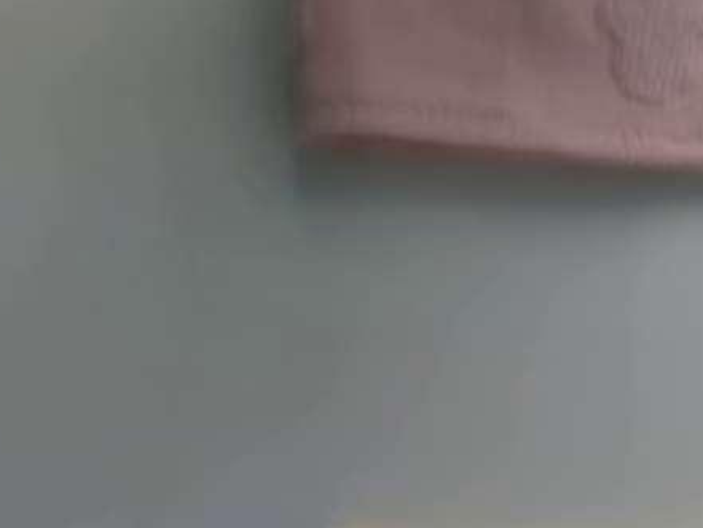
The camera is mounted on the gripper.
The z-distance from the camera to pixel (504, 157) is 0.216m.
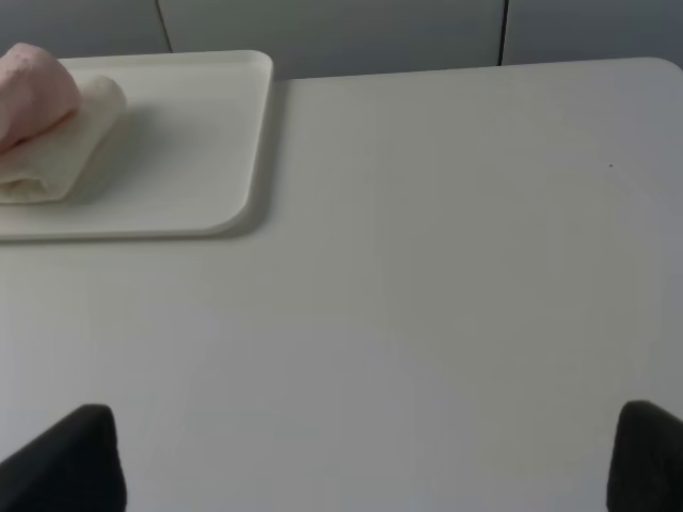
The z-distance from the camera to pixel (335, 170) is 0.549m.
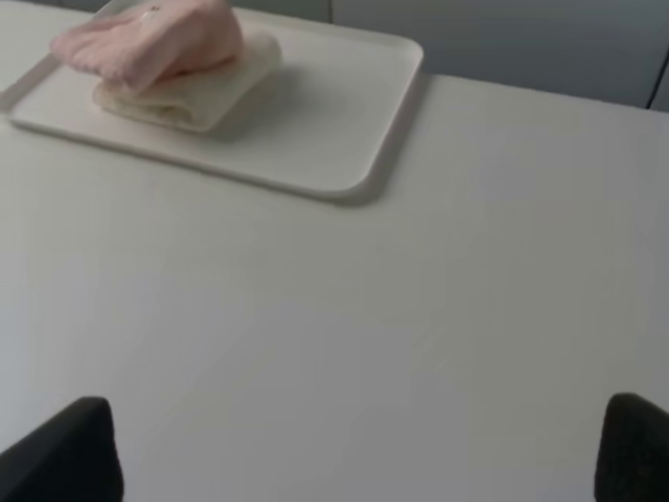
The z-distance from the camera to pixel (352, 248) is 0.487m.
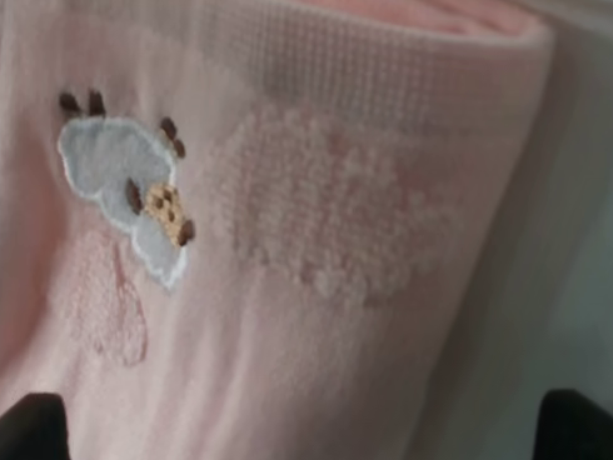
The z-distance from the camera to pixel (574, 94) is 0.110m.
